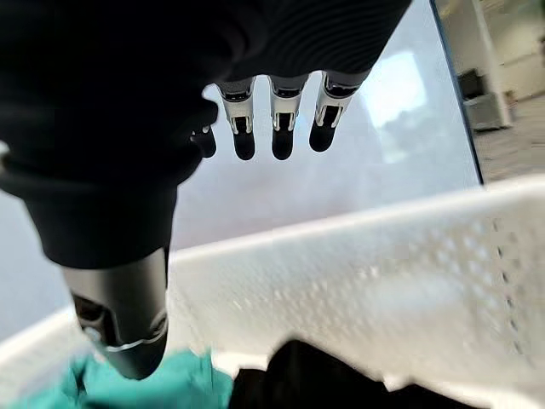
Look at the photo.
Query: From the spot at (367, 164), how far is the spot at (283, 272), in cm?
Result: Just about 25.5 cm.
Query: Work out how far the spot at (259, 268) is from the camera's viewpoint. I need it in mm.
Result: It's about 317 mm away.
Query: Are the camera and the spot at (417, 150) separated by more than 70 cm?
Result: No
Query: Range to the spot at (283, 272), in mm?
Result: Its depth is about 299 mm.
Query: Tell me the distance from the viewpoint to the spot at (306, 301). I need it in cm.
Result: It's 29.4 cm away.
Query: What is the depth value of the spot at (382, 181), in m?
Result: Depth: 0.442 m.
